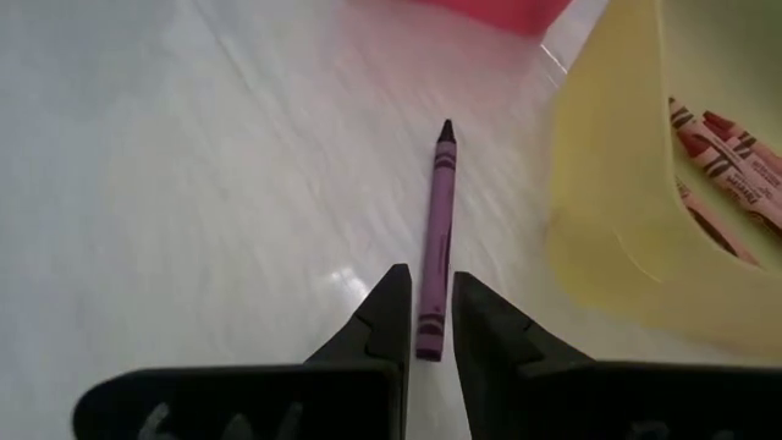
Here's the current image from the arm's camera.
Query: What planar nudge makes the fingers point straight at the purple crayon (metres)? Digits only. Count right and up as positive.
Result: 0.004, 0.004
Query: From the tips of the fingers, how far forward along the approach axis is the purple crayon (metres)? Digits only.
Result: 0.032
